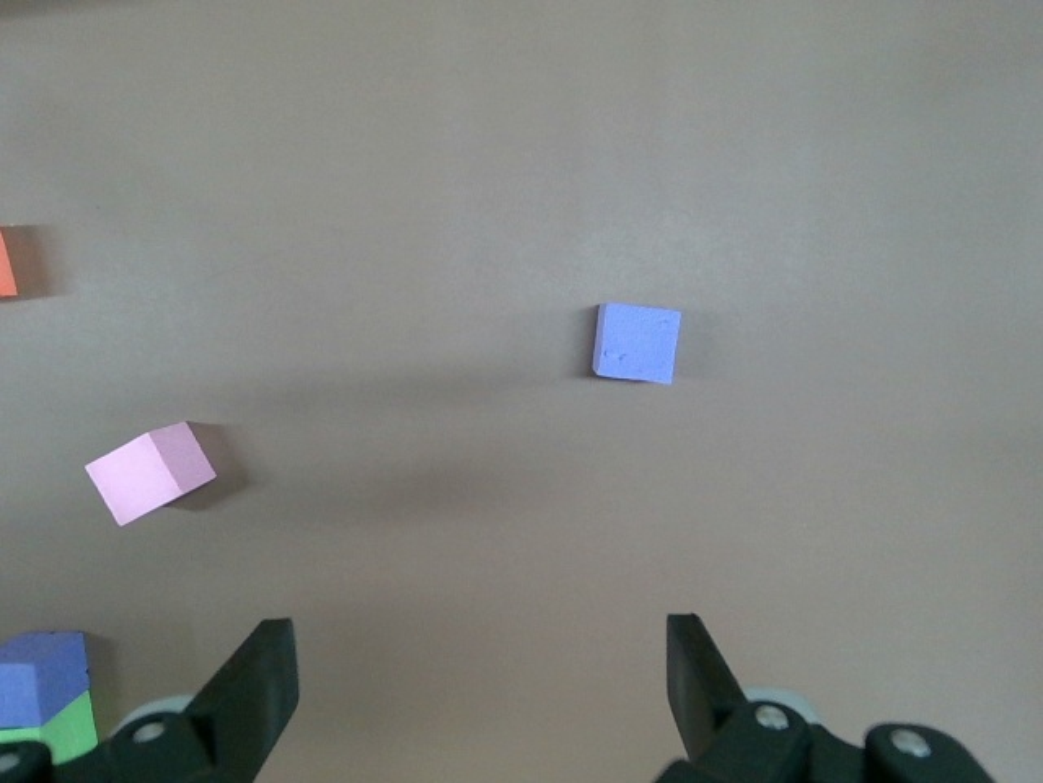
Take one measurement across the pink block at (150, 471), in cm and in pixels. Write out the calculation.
Actual size ~ 5.9 cm
Opposite edges: (134, 439), (167, 503)
Size in pixels = sqrt((167 - 134)**2 + (503 - 439)**2) = 72 px
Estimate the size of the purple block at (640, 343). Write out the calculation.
Actual size ~ 6.2 cm
Opposite edges: (597, 338), (675, 347)
Size in pixels = sqrt((675 - 597)**2 + (347 - 338)**2) = 79 px
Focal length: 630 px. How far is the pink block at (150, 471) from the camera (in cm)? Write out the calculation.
Distance from the camera = focal length * actual size / size in pixels = 630 * 5.9 / 72 = 51.6 cm
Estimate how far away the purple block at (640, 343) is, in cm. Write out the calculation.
Distance from the camera = focal length * actual size / size in pixels = 630 * 6.2 / 79 = 49.4 cm
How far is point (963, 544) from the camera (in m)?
0.579
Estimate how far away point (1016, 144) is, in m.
0.536
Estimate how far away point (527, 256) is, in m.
0.556
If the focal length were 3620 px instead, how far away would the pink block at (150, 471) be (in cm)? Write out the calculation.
Distance from the camera = focal length * actual size / size in pixels = 3620 * 5.9 / 72 = 296.6 cm
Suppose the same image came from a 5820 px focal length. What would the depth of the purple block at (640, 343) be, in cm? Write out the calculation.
Distance from the camera = focal length * actual size / size in pixels = 5820 * 6.2 / 79 = 456.8 cm
